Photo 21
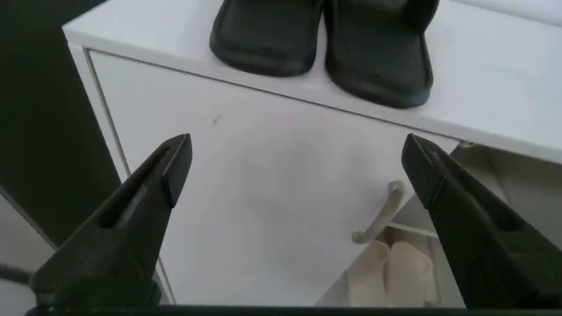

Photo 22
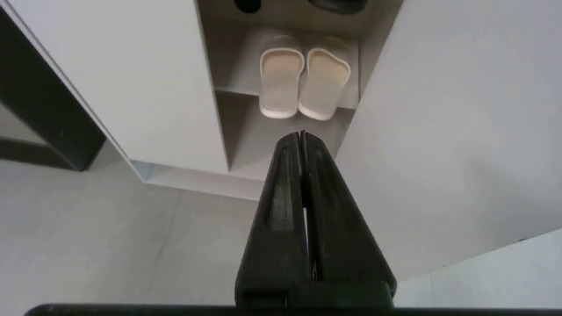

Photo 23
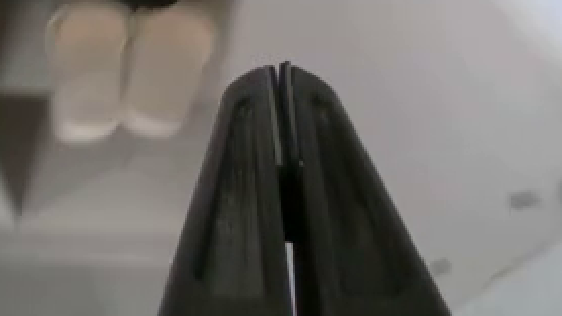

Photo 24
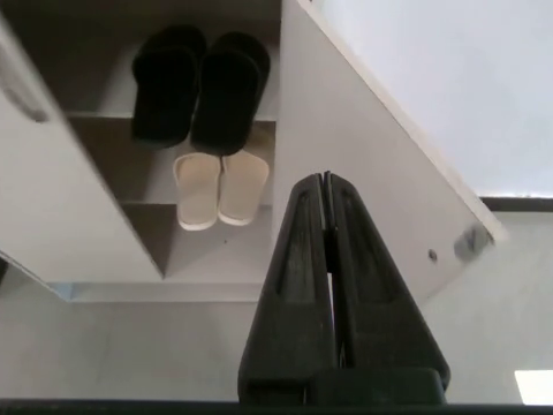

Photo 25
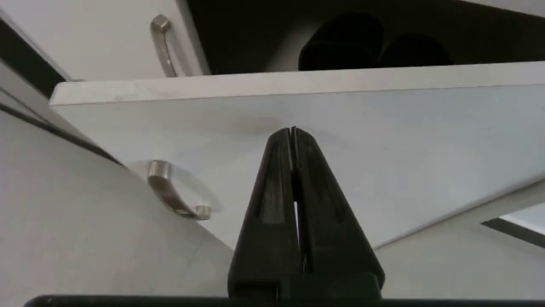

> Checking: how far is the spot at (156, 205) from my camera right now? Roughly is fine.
35 in
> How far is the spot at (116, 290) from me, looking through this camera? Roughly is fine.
31 in
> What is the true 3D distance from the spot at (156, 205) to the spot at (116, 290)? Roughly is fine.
10 in
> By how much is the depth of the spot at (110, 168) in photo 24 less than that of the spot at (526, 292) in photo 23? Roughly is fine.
10 in
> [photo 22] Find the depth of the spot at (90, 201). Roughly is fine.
33 in
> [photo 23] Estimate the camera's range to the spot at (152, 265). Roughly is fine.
37 in
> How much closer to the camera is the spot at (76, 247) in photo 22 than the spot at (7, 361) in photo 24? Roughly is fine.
6 in
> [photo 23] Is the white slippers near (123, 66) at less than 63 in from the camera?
yep
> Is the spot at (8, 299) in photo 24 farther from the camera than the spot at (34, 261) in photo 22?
yep
